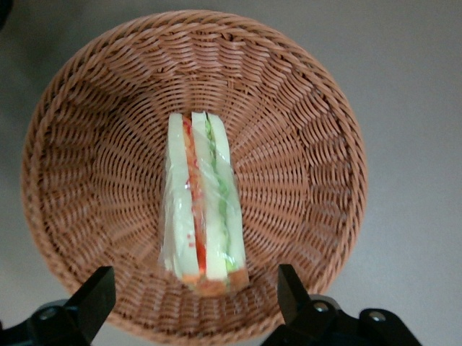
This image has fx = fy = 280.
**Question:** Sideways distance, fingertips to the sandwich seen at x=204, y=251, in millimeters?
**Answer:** Left 10 mm.

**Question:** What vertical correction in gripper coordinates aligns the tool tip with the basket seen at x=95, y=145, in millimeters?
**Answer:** Up 64 mm.

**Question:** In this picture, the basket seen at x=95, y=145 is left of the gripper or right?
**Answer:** Left.

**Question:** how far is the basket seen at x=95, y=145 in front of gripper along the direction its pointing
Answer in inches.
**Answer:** 4.4 in.

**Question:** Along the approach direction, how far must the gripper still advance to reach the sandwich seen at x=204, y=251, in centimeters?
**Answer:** 5.8 cm.

